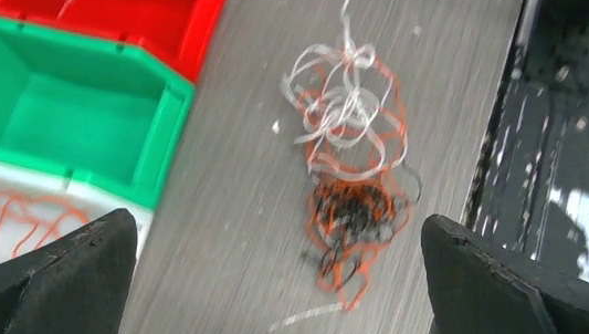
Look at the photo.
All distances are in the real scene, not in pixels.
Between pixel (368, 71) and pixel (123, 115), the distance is 24.6 centimeters.
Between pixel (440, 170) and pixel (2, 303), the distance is 41.9 centimeters.
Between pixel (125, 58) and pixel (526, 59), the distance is 39.1 centimeters.
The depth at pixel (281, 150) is 45.2 centimeters.
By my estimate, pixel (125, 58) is 39.3 centimeters from the camera.
